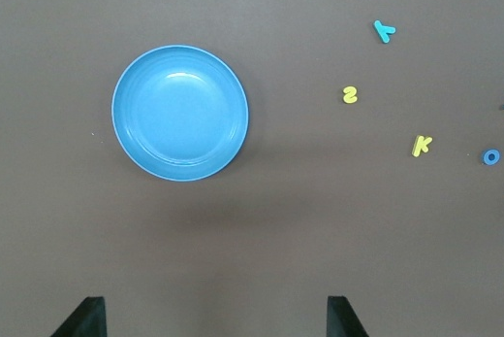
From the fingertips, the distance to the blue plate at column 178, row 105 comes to 428 mm.
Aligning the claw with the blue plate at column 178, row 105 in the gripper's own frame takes 83 mm left and 112 mm up.
